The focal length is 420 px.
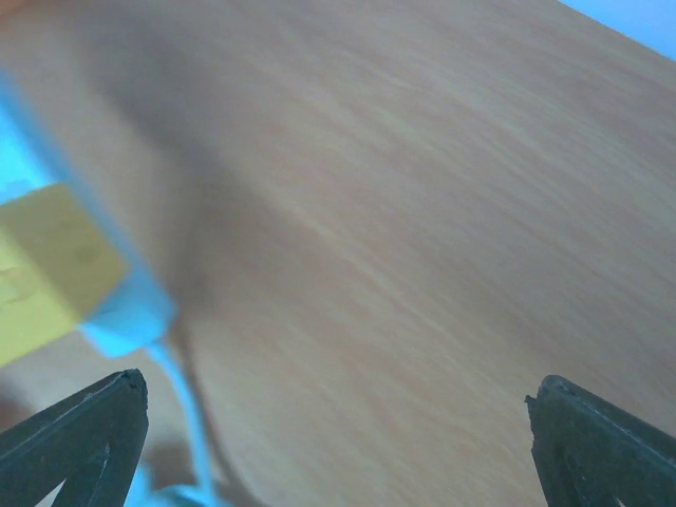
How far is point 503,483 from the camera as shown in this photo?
0.25m

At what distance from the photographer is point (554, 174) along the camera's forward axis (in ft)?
1.04

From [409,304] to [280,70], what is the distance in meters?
0.24

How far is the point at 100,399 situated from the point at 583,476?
91mm

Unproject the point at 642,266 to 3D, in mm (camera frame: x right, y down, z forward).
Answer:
(215, 11, 287)

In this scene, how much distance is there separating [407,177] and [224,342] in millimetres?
183

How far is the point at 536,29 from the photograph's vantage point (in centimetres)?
37.1

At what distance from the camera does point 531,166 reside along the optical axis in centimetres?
32.1

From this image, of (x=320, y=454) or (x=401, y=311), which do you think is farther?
(x=401, y=311)

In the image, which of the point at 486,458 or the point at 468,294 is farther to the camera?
the point at 468,294

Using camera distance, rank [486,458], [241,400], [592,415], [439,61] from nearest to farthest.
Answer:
[592,415], [486,458], [241,400], [439,61]

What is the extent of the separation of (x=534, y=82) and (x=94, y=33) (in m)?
0.42

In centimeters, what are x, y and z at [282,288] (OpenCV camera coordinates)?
(-3.8, 2.7, 29.9)

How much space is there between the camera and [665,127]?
326 millimetres

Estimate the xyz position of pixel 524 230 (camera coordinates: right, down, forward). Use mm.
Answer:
(138, -14, 302)

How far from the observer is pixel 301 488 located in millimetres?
253

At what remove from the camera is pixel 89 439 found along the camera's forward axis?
71 millimetres

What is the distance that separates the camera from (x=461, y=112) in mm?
343

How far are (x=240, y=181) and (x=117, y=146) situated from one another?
0.12 meters

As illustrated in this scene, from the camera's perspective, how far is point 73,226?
20.2 cm

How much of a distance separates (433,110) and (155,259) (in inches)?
9.96

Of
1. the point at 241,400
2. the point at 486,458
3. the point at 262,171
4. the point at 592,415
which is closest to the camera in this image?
the point at 592,415

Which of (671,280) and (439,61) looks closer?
(671,280)
